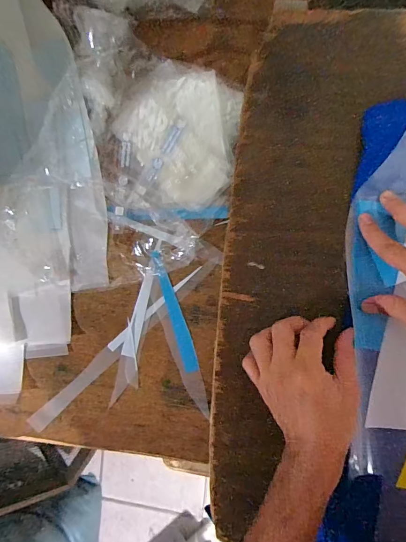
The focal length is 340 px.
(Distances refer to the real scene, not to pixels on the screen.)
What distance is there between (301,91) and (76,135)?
0.270 meters

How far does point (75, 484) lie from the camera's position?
1200 mm

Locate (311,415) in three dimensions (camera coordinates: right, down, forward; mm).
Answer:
(98, 132, 311)

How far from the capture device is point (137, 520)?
1.401 m

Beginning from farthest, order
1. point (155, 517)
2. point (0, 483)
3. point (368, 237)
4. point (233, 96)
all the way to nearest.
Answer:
point (155, 517) → point (0, 483) → point (233, 96) → point (368, 237)

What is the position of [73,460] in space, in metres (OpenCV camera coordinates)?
(-0.460, 0.671, 1.212)

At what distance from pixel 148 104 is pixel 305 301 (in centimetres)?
30.1

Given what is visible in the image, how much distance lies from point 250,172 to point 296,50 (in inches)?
5.43

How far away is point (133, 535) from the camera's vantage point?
4.538 ft

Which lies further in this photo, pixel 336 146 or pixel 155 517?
pixel 155 517

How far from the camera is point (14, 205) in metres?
0.427

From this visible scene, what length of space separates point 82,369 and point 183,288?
0.170m

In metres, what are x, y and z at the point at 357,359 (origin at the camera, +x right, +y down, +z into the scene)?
(0.160, 0.091, 0.352)

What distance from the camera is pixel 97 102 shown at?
0.412m

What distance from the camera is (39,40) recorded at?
415 mm

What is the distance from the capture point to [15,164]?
0.427m

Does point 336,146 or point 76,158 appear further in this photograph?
point 76,158

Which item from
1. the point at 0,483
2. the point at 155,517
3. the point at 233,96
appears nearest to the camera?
the point at 233,96

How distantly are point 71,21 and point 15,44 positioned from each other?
82 mm

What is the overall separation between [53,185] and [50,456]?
109.6 cm

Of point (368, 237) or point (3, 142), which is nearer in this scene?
point (368, 237)

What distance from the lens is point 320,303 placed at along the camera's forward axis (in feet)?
1.229

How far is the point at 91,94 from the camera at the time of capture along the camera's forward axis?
41.0cm
